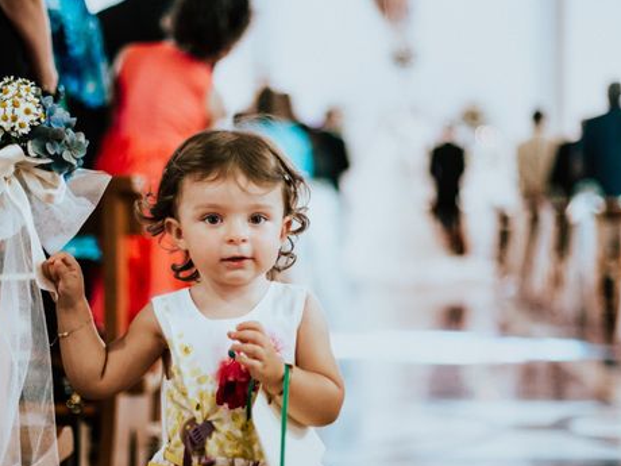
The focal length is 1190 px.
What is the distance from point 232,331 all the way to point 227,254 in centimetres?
12

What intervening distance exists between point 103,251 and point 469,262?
12.6m

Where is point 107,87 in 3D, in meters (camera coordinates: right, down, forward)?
(-0.61, -0.44, 3.58)

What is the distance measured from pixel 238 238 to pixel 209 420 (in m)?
0.29

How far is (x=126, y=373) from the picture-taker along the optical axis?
1.89 meters

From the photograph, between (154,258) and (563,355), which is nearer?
(154,258)

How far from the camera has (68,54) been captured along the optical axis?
293 centimetres

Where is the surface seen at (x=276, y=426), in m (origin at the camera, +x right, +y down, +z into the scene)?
(-0.05, 0.28, 1.74)

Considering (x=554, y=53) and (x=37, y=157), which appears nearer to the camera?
(x=37, y=157)

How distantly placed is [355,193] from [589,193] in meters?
6.62

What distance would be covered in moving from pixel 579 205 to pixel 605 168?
0.63 meters

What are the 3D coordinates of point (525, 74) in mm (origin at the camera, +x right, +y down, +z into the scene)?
(3023, -2216, 16759)

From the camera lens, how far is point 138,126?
3.92 metres

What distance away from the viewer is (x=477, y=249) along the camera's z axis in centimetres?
1580

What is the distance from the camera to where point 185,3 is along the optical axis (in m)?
3.82

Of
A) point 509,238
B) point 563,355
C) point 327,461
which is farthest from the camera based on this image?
point 509,238

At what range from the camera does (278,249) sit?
1.92 meters

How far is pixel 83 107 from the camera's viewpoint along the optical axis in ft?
12.2

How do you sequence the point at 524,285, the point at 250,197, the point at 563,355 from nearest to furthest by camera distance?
the point at 250,197 → the point at 563,355 → the point at 524,285

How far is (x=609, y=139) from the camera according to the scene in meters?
8.83

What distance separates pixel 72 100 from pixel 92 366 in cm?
163

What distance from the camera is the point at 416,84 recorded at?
667 inches
